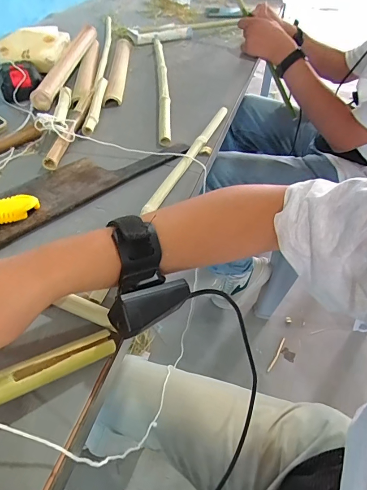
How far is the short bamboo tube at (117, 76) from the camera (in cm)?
75.8
